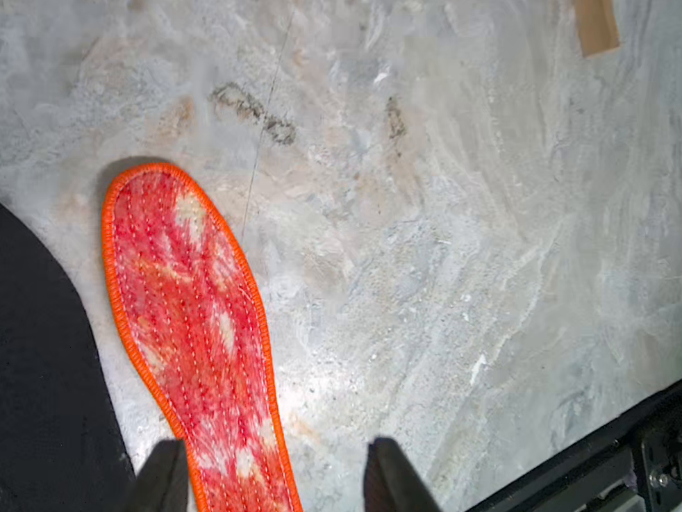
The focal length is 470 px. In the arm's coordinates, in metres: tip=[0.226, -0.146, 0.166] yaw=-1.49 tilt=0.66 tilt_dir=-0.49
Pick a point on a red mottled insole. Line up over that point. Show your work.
Red mottled insole: at (186, 303)
Going straight down, the gripper lands at: (154, 321)
Gap right in the image ≈ 0.017 m
Gap up in the image ≈ 0.008 m
Image right, in the arm's axes = (cos(yaw), sin(yaw)) = (cos(-1.49), sin(-1.49)) = (0.081, -0.997)
Image up, in the arm's axes = (-sin(yaw), cos(yaw)) = (0.997, 0.081)
Move = gap right × image right + gap up × image up = 0.017 × (0.081, -0.997) + 0.008 × (0.997, 0.081) = (0.009, -0.016) m
New position = tip + move = (0.226, -0.146) + (0.009, -0.016) = (0.235, -0.162) m
Distance to move = √(0.009² + (-0.016)²) = 0.018 m
Lined up before the move (within 0.02 m)? 0.018 < 0.02, so yes
